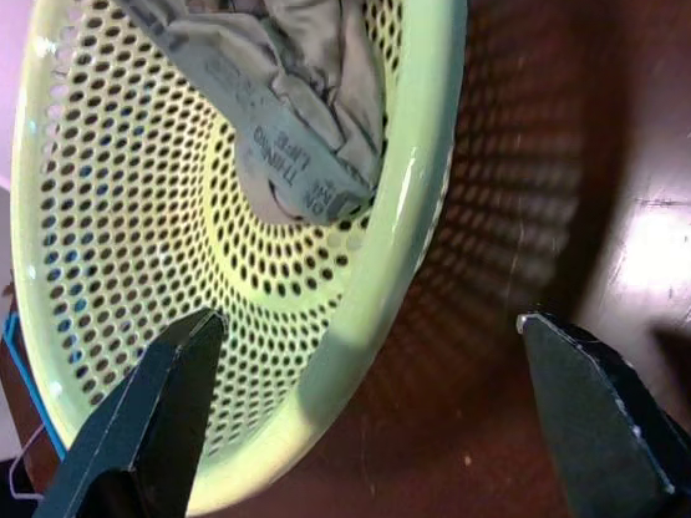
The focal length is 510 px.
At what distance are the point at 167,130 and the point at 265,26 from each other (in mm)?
116

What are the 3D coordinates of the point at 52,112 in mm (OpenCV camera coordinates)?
(-159, -79, 272)

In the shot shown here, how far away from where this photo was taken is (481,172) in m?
0.190

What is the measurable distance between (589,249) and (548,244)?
0.53 inches

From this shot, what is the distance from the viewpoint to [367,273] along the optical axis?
105 millimetres

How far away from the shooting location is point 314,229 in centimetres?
23.1

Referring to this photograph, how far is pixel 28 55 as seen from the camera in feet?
0.856

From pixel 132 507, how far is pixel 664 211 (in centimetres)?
15.1

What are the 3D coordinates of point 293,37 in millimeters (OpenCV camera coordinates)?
(-20, -85, 196)

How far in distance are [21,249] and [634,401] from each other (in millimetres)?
291

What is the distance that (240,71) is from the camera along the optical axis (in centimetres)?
20.4

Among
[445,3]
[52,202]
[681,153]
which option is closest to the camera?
[445,3]

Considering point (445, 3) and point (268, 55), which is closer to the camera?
point (445, 3)

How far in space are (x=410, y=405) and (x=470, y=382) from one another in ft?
0.095

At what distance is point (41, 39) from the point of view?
0.259m

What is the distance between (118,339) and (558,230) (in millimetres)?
217

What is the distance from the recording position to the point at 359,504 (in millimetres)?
219

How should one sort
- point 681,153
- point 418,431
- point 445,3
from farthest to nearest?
point 418,431
point 681,153
point 445,3

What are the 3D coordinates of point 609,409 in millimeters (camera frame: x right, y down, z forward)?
(40, 23, 78)

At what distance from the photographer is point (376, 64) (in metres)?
0.192

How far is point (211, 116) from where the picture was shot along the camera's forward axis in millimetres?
287

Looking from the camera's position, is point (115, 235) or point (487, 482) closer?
point (487, 482)

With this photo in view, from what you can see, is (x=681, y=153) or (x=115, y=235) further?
(x=115, y=235)
